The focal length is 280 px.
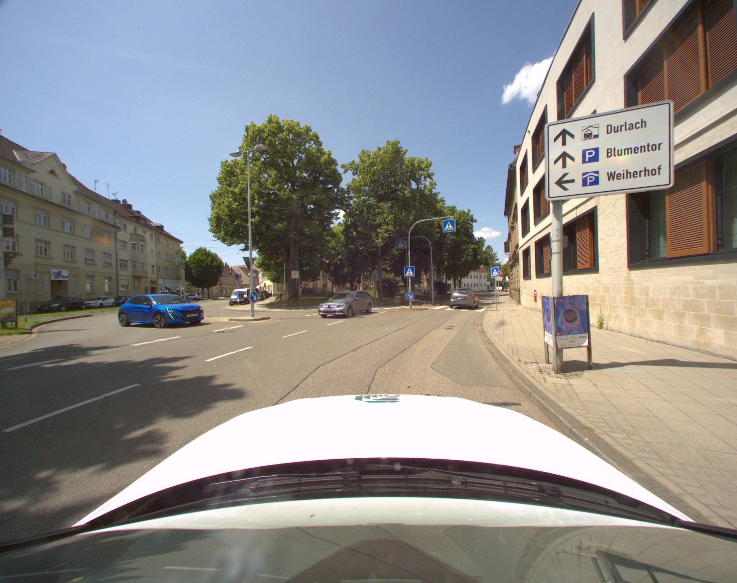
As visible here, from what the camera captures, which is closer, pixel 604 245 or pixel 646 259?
pixel 646 259

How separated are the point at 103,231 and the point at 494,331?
5568cm

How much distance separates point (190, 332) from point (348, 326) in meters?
5.67

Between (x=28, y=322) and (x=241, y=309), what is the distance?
1068 centimetres

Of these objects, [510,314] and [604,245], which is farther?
[510,314]

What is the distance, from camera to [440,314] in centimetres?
1541

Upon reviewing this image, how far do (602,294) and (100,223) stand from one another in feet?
186

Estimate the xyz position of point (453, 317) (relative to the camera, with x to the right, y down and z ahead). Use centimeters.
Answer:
(413, 140, 1424)

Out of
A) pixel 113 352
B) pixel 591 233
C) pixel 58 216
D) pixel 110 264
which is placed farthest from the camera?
pixel 110 264

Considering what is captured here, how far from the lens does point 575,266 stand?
11.4 metres

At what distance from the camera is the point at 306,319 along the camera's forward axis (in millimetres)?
13646

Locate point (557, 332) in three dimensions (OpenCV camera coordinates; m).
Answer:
(3.08, 0.71, 4.63)

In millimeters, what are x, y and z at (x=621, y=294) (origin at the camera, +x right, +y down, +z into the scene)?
(6968, 133, 7768)

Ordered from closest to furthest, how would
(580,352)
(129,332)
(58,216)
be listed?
(580,352)
(129,332)
(58,216)

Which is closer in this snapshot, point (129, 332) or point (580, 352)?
point (580, 352)

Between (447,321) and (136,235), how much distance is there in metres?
58.2

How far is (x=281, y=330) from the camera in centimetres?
1031

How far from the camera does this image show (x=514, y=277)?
33.4 meters

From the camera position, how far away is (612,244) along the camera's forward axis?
8.05 m

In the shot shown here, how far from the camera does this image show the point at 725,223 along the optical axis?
211 inches

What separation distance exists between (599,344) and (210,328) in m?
12.6

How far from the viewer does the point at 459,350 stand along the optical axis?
693 centimetres

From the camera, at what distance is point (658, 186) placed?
13.4ft
